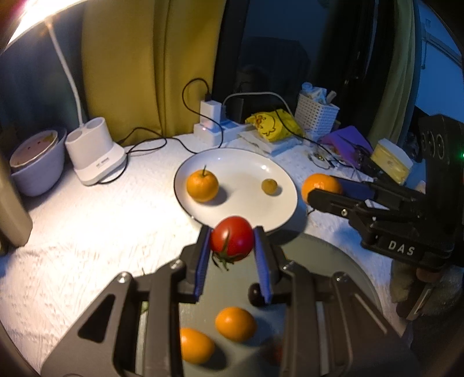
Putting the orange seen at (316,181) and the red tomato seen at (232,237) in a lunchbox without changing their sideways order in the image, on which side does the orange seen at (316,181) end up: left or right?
Right

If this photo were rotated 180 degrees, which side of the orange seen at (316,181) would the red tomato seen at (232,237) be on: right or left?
Right

